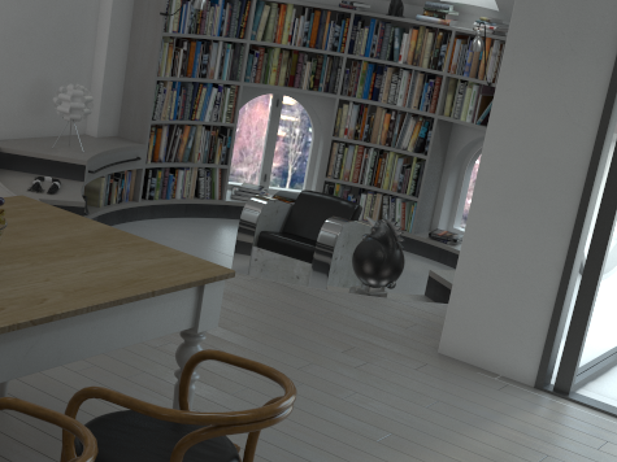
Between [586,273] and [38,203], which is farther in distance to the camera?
[586,273]

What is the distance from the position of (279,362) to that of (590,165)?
167 cm

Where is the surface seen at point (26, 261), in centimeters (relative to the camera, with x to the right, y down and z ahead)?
(-87, 9, 350)

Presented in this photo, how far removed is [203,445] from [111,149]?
665 centimetres

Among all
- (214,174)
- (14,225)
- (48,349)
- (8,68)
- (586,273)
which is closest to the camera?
(48,349)

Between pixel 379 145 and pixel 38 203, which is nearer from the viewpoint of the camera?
pixel 38 203

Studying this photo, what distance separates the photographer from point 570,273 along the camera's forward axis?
545 centimetres

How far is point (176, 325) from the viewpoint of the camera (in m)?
3.66

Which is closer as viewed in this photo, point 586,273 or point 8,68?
point 586,273

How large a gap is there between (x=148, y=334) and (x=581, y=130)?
2.62 meters

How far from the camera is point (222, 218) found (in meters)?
10.8

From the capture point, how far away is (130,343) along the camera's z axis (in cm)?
348

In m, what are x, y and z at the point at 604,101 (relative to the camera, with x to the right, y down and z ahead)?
(1.31, -0.57, 5.29)

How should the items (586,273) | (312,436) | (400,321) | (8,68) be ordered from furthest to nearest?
(8,68), (400,321), (586,273), (312,436)

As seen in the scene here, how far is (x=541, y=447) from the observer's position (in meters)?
4.89

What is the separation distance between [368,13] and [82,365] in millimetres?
6360

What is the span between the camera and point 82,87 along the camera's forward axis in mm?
9137

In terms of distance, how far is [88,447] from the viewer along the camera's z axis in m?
2.51

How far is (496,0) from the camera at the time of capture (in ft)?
33.2

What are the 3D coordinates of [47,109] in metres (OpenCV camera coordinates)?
(-2.18, -1.02, 9.55)

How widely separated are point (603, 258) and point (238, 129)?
21.9m

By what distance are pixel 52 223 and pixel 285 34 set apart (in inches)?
269

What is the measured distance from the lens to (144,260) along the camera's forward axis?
3736 millimetres
